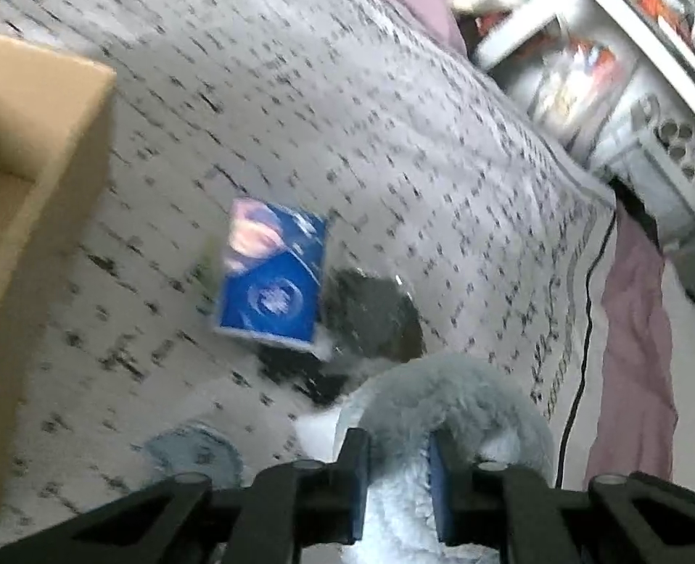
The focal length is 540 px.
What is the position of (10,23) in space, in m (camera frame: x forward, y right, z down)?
(0.315, -0.258, -0.197)

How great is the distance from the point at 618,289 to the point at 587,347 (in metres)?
0.139

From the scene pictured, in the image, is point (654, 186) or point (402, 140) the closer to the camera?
point (402, 140)

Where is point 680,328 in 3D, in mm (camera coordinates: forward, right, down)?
(644, 460, 60)

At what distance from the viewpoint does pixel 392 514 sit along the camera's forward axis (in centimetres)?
13.7

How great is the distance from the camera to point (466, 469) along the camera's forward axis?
10.6 cm

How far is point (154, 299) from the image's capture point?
10.85 inches

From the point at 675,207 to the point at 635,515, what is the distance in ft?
4.004

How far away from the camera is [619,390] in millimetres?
465

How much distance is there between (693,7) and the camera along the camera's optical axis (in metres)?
0.736

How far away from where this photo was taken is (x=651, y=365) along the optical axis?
19.70 inches

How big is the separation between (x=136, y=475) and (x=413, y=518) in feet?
0.479

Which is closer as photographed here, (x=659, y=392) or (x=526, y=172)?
(x=659, y=392)

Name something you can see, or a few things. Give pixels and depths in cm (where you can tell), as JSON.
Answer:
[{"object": "blue packet", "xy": [272, 276], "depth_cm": 26.6}, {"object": "grey-blue plush toy", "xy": [451, 403], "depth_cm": 14.9}, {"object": "black cable", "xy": [587, 338]}, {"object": "patterned bedspread", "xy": [261, 84], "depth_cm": 42.0}, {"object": "small blue-grey cloth", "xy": [196, 454], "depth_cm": 22.5}]

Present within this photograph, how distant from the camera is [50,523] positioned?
191 millimetres

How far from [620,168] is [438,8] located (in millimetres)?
661

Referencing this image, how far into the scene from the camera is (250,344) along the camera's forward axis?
0.951 ft

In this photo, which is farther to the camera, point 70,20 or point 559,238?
point 559,238
